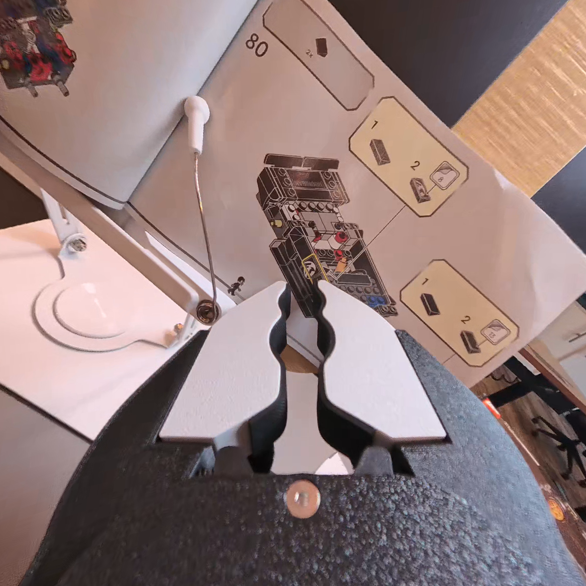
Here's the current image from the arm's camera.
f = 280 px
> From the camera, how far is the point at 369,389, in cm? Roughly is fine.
7 cm
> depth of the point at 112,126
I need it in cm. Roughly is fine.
12 cm
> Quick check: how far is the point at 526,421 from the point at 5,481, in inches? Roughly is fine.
160 in
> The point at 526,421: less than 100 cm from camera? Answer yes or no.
no
